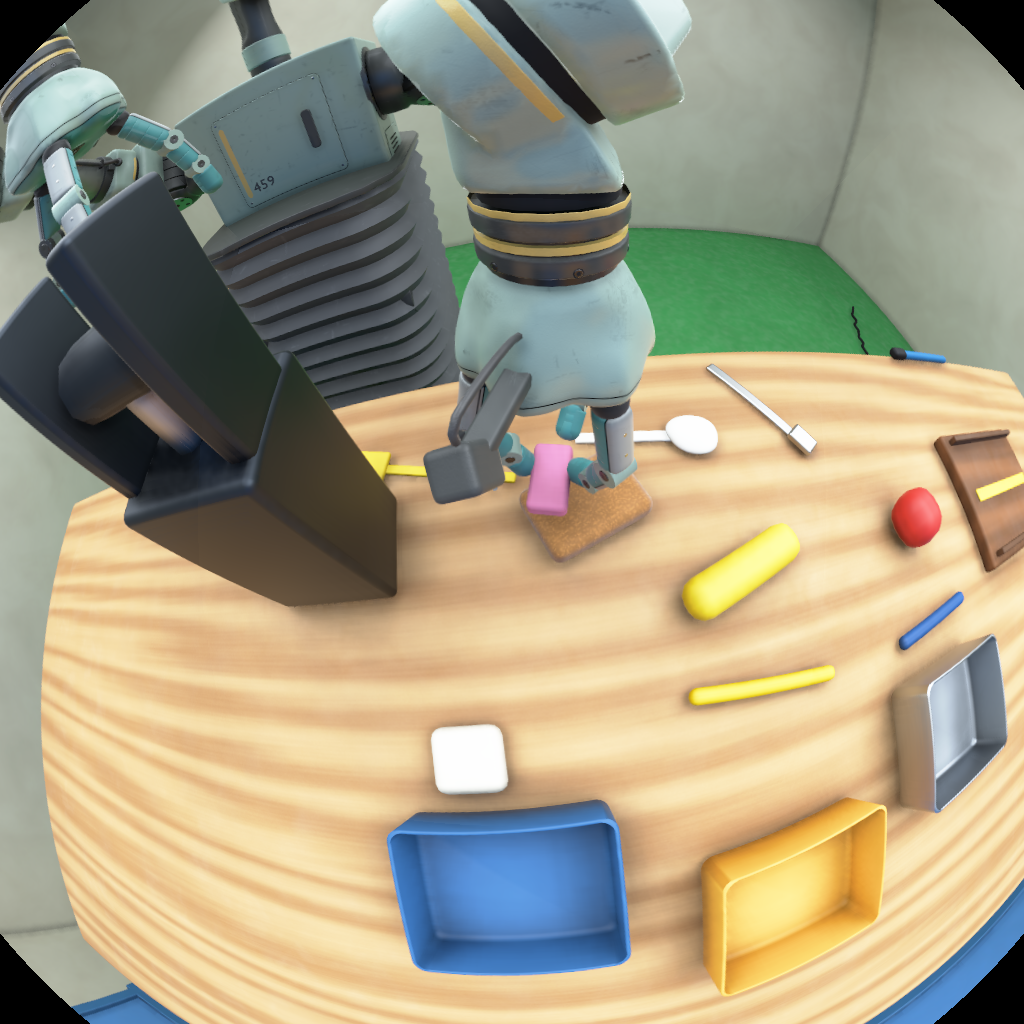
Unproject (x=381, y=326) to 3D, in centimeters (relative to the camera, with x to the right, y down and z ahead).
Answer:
(-18.7, -26.6, 51.0)

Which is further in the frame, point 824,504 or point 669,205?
point 669,205

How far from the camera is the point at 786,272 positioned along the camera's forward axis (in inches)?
66.20

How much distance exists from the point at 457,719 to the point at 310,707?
0.404 feet

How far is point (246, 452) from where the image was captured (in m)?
0.142

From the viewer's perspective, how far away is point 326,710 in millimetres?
264

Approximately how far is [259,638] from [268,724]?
0.253ft

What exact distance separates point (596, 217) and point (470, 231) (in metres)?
2.379

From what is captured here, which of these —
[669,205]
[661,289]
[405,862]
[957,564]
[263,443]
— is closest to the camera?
[263,443]

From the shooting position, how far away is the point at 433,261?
22.04 inches

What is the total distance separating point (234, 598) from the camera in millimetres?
313

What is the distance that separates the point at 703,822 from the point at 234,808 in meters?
0.386

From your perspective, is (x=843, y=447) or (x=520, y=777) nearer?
(x=520, y=777)

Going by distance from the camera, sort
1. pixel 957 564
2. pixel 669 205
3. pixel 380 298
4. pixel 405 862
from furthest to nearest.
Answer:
pixel 669 205
pixel 380 298
pixel 957 564
pixel 405 862

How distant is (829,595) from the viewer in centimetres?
25.6

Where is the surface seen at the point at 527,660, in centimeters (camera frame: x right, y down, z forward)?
(1.1, 10.5, 27.0)

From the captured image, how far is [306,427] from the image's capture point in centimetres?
19.1

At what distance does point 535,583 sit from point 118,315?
287 millimetres

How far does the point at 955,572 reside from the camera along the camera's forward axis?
0.234 meters

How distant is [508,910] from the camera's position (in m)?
0.183

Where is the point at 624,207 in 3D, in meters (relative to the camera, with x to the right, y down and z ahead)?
(0.037, -0.101, 0.102)

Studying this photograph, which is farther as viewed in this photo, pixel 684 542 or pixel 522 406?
pixel 684 542

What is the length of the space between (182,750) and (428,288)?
2.168 feet
